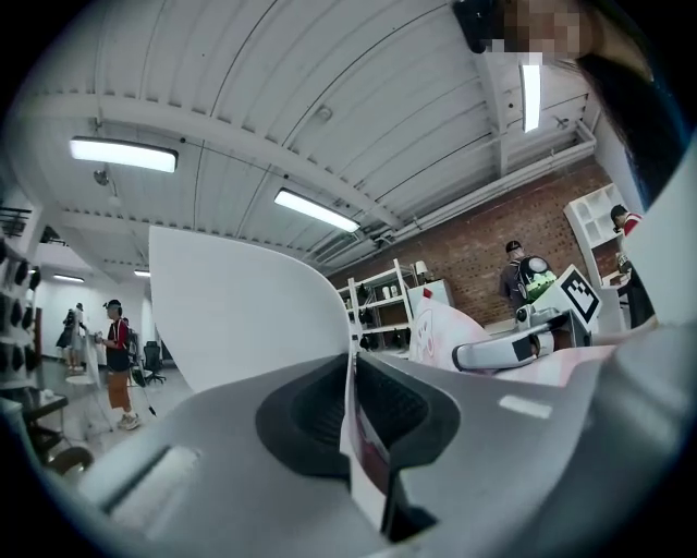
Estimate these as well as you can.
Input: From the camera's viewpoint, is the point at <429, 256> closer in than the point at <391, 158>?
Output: nope
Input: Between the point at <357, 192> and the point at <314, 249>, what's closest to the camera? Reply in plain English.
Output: The point at <357, 192> is in front.
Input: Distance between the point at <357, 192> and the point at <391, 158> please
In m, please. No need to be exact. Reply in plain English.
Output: 0.6 m or so.
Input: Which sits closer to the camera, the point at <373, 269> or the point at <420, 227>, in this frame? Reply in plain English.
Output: The closer one is the point at <420, 227>.
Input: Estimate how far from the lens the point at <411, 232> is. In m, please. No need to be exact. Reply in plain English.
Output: About 2.7 m from the camera.
